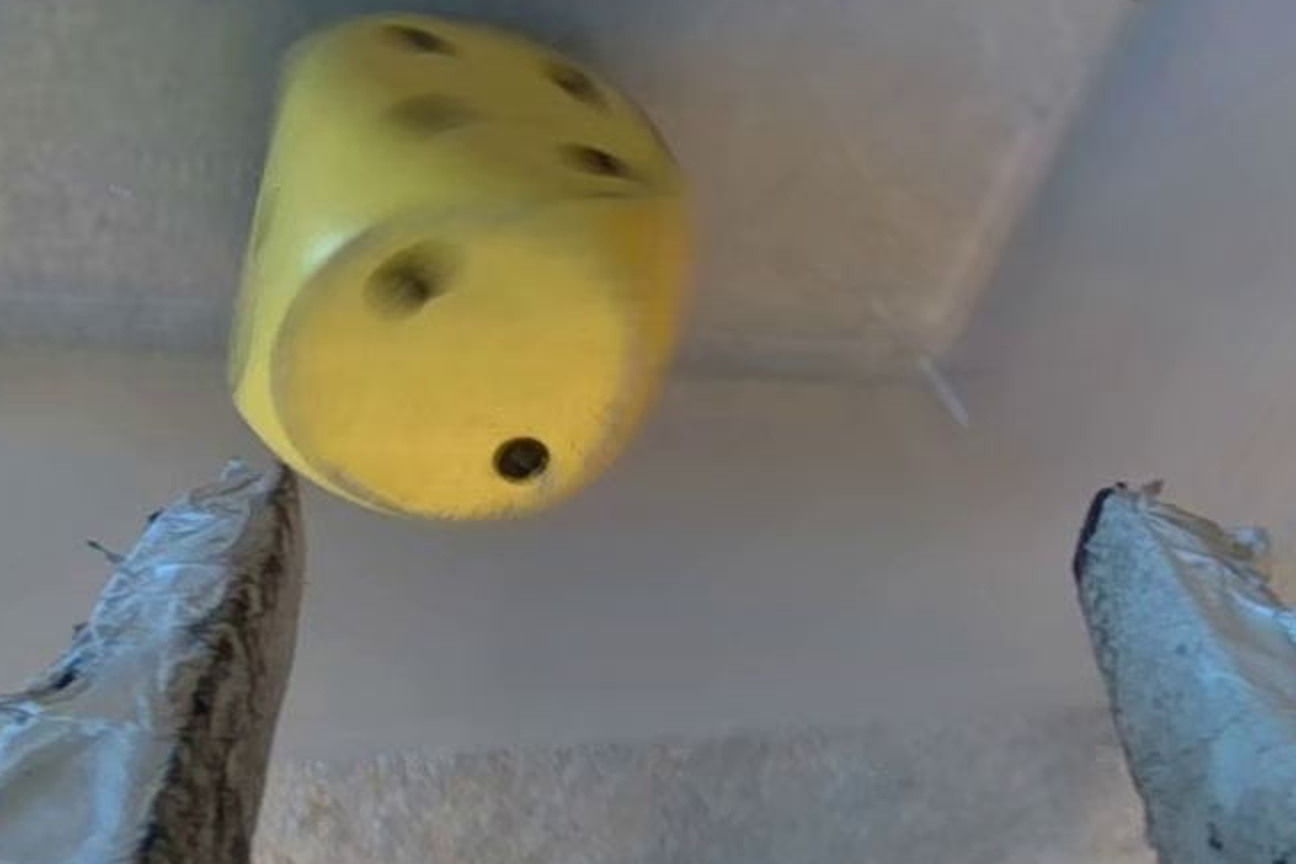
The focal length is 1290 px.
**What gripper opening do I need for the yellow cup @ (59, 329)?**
yellow cup not found

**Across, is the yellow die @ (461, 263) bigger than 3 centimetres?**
yes

